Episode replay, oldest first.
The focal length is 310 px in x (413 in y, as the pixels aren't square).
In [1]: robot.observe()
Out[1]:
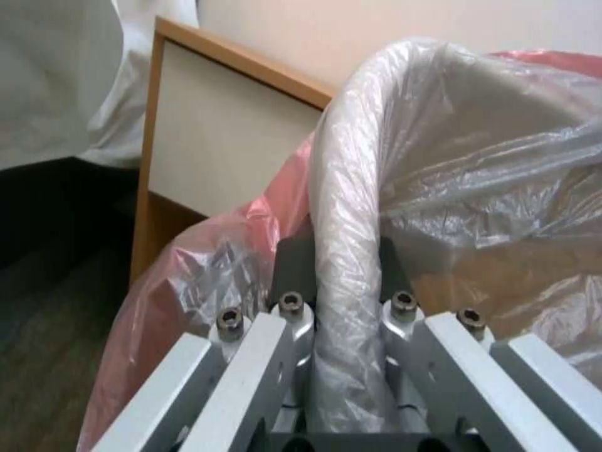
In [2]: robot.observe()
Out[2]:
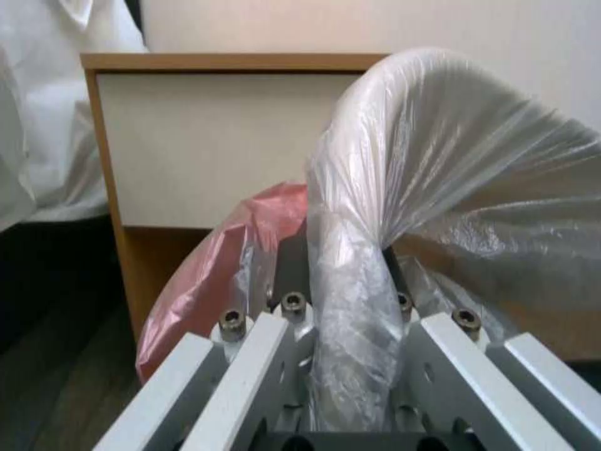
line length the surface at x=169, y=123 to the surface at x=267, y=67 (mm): 129
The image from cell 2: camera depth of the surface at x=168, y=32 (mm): 633
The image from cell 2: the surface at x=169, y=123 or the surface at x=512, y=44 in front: surface at x=169, y=123
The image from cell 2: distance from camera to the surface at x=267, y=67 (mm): 320
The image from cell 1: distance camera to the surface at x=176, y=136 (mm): 367
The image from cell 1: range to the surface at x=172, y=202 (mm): 393
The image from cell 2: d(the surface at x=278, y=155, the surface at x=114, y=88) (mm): 198
